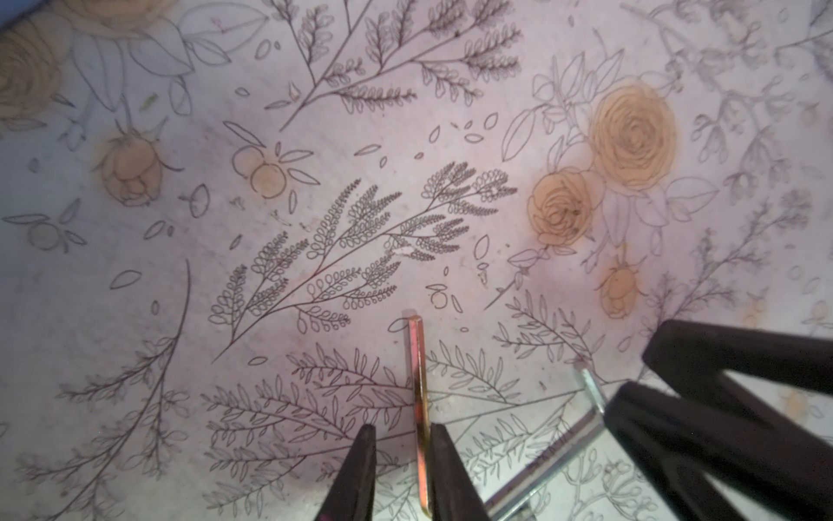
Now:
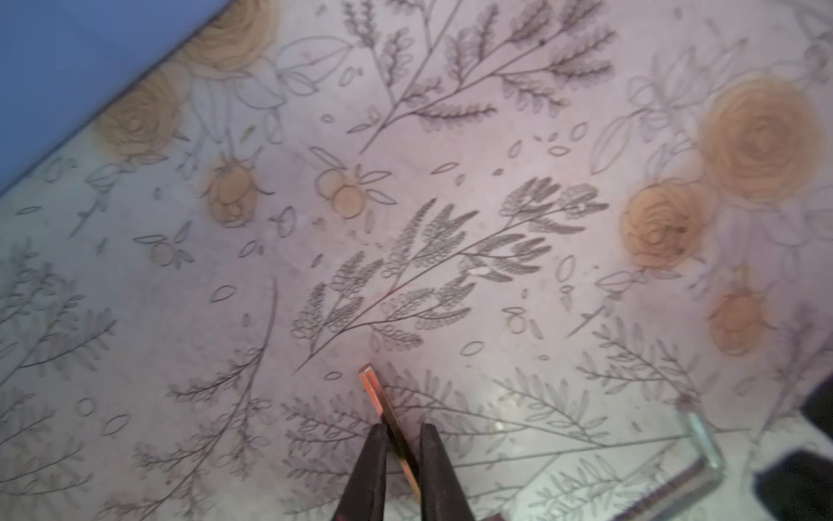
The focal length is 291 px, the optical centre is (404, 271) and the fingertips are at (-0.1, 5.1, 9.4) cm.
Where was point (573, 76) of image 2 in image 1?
[485, 69]
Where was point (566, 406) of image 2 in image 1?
[484, 372]
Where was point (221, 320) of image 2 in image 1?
[125, 309]
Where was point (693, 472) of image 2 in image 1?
[587, 419]
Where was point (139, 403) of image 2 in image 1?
[21, 410]
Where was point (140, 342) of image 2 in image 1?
[19, 339]
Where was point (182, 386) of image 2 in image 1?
[77, 384]
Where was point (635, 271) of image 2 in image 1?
[540, 248]
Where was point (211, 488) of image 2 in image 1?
[119, 494]
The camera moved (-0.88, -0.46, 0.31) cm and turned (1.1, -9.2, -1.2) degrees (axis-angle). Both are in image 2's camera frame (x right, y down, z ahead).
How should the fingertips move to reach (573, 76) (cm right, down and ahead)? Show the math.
Same point in image 1: (485, 69)
Lens distortion: small
Corrected for the turn = (485, 69) rotated by (-1.1, 9.2, 1.2) degrees = (541, 67)
Parallax in x = 541 - 573 = -32 px
Pixels from centre = 541 - 404 = 137 px
Depth = (focal length * move right - pixels from centre * move ahead) / parallax = (291 * (-0.88) - 137 * 0.31) / (-32) = (-256.08 - 42.47) / (-32) = -298.55 / (-32) = 9.3 cm
Right of the camera ≈ 5.4 cm
Down from the camera ≈ -5.9 cm
From the fingertips = (right, down, depth) - fingertips = (5.4, -5.9, 9.3) - (-0.1, 5.1, 9.4) = (5.5, -11.0, -0.1) cm
If I closed now, would that point be between the fingertips? no
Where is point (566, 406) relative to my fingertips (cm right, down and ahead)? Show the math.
Same point in image 1: (484, 372)
Lens distortion: small
Corrected for the turn = (484, 372) rotated by (-1.1, 9.2, 1.2) degrees = (535, 387)
Parallax in x = 535 - 566 = -31 px
Pixels from centre = 535 - 404 = 131 px
Depth = (focal length * move right - pixels from centre * move ahead) / parallax = (291 * (-0.88) - 131 * 0.31) / (-31) = (-256.08 - 40.61) / (-31) = -296.69 / (-31) = 9.6 cm
Right of the camera ≈ 5.4 cm
Down from the camera ≈ 4.1 cm
From the fingertips = (right, down, depth) - fingertips = (5.4, 4.1, 9.6) - (-0.1, 5.1, 9.4) = (5.5, -1.0, 0.2) cm
If I closed now, would that point be between the fingertips? no
